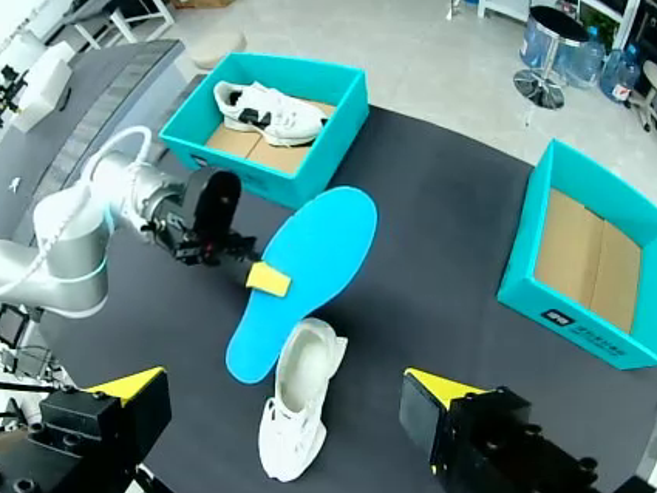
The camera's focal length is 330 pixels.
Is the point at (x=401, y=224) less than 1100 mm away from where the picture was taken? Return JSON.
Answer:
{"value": true}
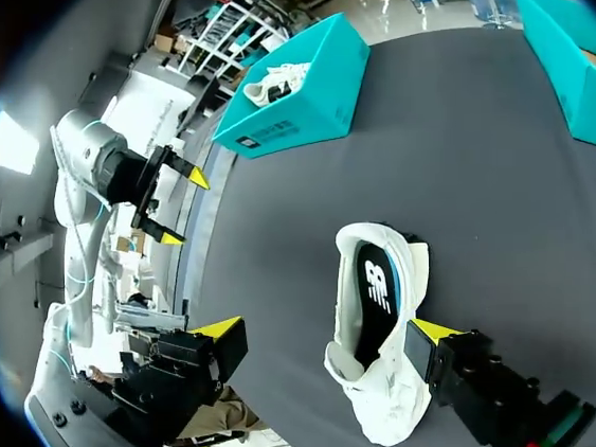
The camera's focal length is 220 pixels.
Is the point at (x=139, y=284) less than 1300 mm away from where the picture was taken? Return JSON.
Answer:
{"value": false}
